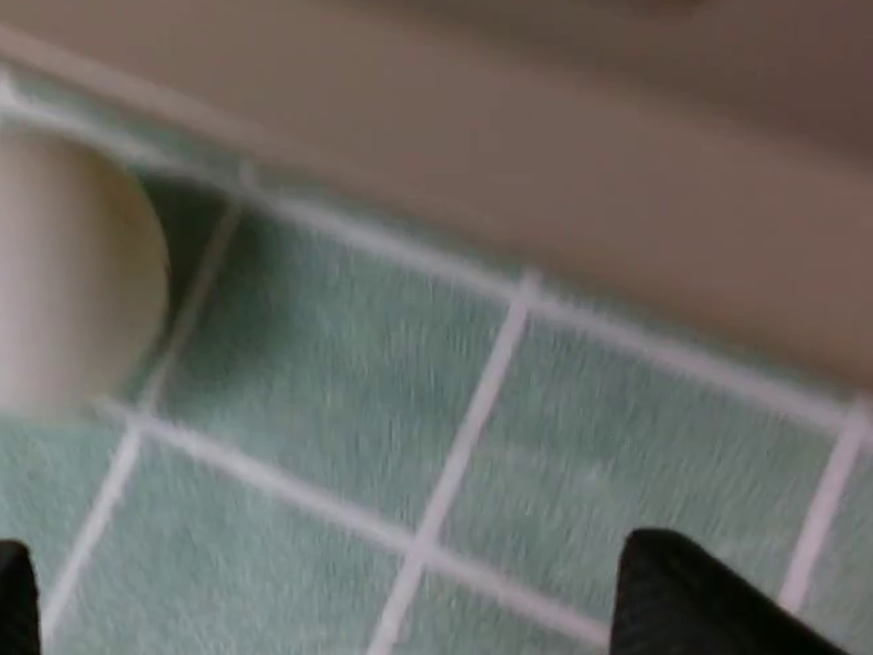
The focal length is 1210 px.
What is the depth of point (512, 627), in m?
0.170
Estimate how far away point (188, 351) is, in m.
0.189
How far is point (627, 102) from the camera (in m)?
0.093
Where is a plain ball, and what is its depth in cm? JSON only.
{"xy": [25, 239], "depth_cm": 16.4}
